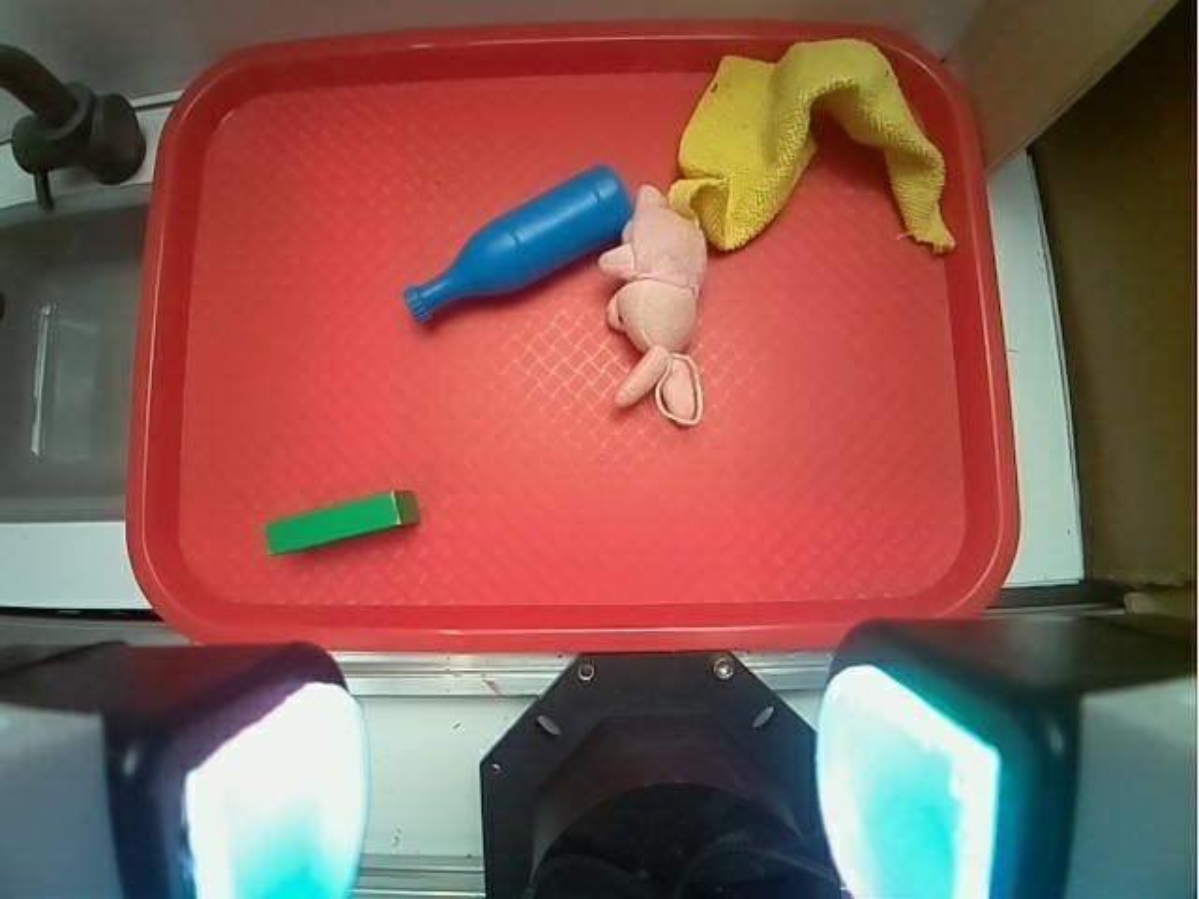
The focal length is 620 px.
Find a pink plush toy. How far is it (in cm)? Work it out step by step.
Position in the image: (660, 257)
Edge pixels: (649, 393), (654, 191)
Span in pixels = √((654 - 649)² + (393 - 191)²) = 202 px
Physical span ≈ 9.3 cm
Depth = focal length · physical span / span in pixels = 620 · 9.3 / 202 = 28.5 cm
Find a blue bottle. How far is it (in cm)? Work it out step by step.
Position in the image: (581, 216)
Edge pixels: (410, 306), (626, 192)
Span in pixels = √((626 - 410)² + (306 - 192)²) = 244 px
Physical span ≈ 11.1 cm
Depth = focal length · physical span / span in pixels = 620 · 11.1 / 244 = 28.2 cm
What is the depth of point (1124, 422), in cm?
26.2
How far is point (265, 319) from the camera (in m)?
0.308
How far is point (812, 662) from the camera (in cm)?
28.3
